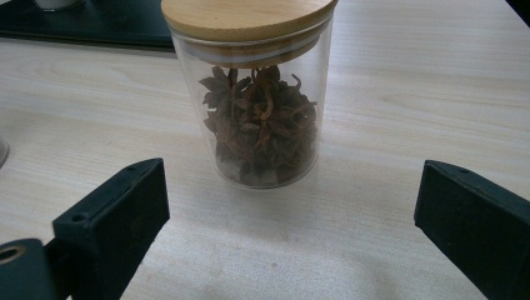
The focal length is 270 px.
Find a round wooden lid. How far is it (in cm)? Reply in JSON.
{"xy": [210, 20], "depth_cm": 8.7}
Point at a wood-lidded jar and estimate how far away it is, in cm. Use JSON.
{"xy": [250, 43], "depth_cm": 8.6}
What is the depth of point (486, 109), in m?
0.17
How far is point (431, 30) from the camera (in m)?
0.25
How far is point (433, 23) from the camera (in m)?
0.26
